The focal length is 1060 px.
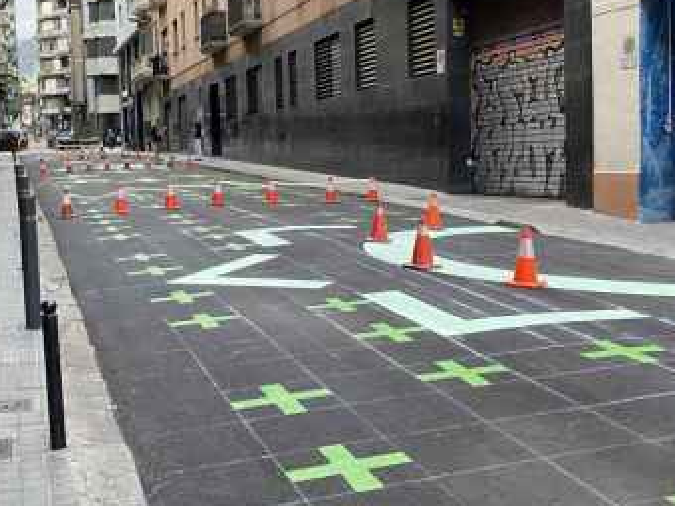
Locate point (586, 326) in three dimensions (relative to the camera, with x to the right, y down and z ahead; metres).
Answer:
(1.81, 0.53, 7.72)

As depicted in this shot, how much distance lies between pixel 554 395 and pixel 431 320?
2226 millimetres

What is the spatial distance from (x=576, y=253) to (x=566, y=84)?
218 inches

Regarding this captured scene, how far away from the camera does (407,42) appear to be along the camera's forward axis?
23.0 m

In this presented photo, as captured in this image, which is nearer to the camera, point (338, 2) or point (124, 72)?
point (338, 2)

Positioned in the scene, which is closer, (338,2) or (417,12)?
(417,12)

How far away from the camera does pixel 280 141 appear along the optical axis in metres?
34.1

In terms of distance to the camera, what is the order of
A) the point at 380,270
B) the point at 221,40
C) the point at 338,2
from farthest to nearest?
1. the point at 221,40
2. the point at 338,2
3. the point at 380,270

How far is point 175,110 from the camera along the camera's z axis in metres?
54.8

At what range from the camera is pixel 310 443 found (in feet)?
17.0

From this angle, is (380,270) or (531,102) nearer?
(380,270)

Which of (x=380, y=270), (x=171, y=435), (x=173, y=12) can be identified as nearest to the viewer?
(x=171, y=435)

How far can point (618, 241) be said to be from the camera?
12914 millimetres

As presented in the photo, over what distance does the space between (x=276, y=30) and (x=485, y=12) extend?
14358 millimetres

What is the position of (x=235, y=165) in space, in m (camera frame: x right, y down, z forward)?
(-3.57, -3.06, 36.85)

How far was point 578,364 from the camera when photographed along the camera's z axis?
259 inches

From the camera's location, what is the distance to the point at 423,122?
22.4 metres

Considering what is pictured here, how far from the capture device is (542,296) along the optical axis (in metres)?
9.02

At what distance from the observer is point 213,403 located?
5.96 m

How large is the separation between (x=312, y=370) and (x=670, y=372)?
7.11ft

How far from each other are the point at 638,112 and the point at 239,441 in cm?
1103

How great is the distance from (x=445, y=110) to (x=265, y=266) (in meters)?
11.0

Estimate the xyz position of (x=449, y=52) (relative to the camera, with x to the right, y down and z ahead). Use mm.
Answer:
(2222, -3974, 20889)
